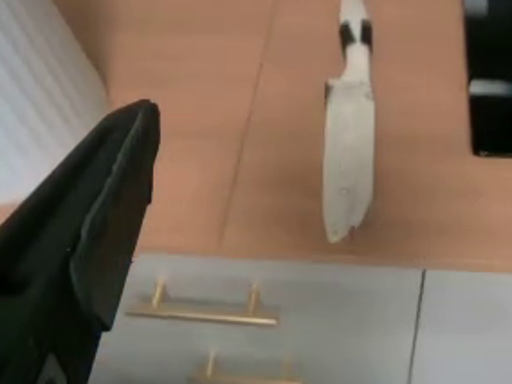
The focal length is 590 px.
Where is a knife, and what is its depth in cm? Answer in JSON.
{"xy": [350, 116], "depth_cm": 49.4}
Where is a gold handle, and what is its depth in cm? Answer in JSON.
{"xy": [251, 316], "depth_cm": 54.9}
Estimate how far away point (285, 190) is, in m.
0.473
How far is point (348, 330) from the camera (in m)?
0.619
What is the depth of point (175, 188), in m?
0.479
